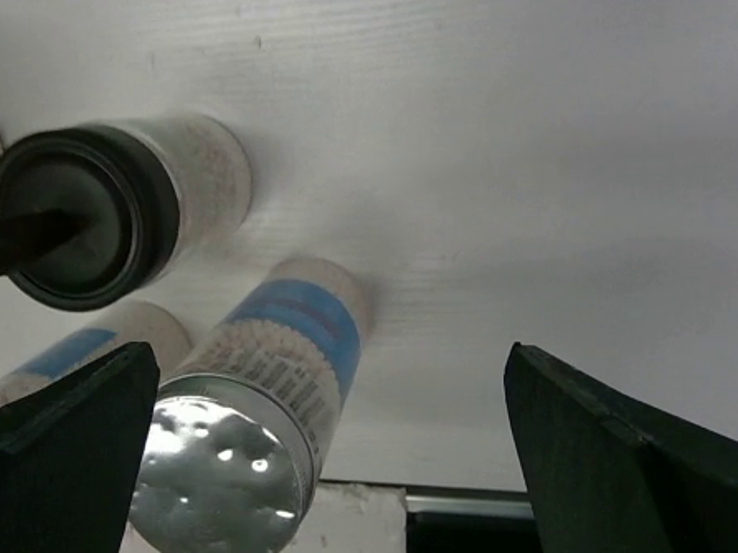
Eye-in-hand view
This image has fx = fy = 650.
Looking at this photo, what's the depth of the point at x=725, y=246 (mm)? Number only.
288
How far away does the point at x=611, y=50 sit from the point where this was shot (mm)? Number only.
271
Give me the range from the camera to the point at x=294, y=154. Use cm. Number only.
29.9
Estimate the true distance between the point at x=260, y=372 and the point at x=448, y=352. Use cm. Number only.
14.1
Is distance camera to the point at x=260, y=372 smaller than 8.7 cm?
no
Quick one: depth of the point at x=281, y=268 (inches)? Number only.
12.1
